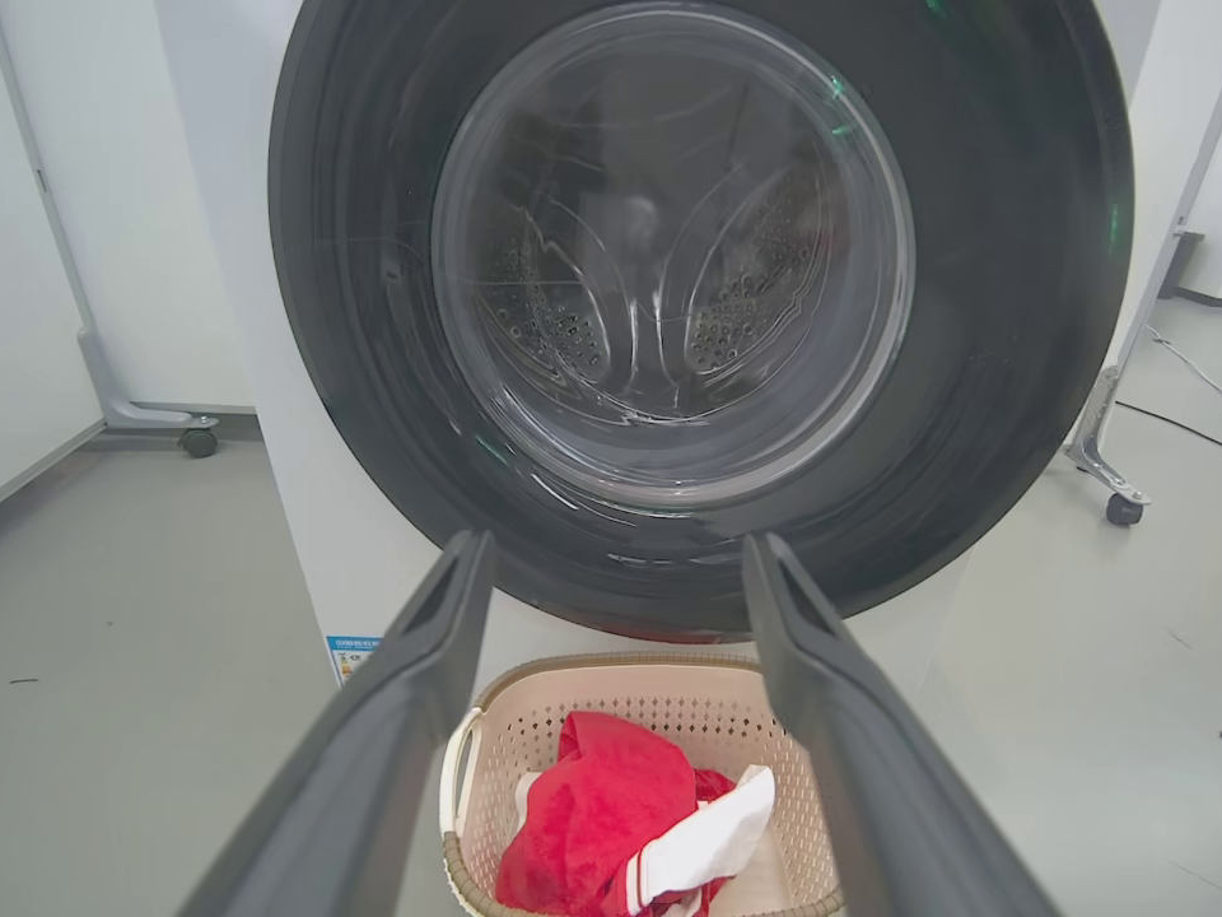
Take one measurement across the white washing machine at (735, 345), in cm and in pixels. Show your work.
Physical size ≈ 51.0 cm
Opposite edges: (243, 345), (1106, 345)
Size in the image = 1106 − 243 = 863 px
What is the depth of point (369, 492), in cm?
47.4
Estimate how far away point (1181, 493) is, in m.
1.095
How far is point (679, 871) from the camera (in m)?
0.363
